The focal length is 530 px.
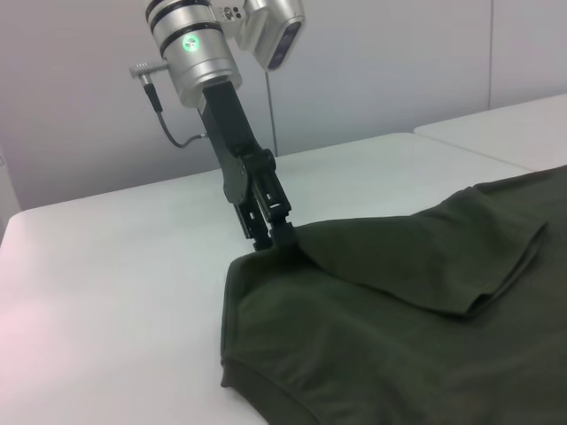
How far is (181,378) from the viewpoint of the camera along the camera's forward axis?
36.0 centimetres

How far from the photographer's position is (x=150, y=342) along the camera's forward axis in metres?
0.403

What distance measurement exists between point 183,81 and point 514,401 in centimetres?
36.5

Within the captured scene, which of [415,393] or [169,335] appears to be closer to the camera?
[415,393]

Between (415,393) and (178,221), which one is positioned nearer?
(415,393)

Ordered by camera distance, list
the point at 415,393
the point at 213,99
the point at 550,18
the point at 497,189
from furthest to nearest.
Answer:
the point at 550,18 → the point at 497,189 → the point at 213,99 → the point at 415,393

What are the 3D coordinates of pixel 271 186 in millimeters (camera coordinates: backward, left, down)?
(-451, 15, -23)

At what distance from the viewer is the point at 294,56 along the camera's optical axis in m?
0.844

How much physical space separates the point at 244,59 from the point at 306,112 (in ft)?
0.425

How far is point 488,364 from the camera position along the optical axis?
0.330 meters

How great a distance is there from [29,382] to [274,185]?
0.761ft

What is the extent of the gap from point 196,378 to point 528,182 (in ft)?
1.400

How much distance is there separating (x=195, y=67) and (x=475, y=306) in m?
0.308

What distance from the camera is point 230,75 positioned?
1.618 ft

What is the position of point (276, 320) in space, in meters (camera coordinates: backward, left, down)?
(-0.404, 0.009, 0.081)

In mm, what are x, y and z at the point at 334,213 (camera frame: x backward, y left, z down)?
(-591, -50, 0)

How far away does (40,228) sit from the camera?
26.01 inches

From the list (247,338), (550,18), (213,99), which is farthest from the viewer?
(550,18)

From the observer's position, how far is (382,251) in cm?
47.7

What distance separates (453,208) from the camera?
52.5 centimetres

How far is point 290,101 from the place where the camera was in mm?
868

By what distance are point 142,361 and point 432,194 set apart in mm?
371
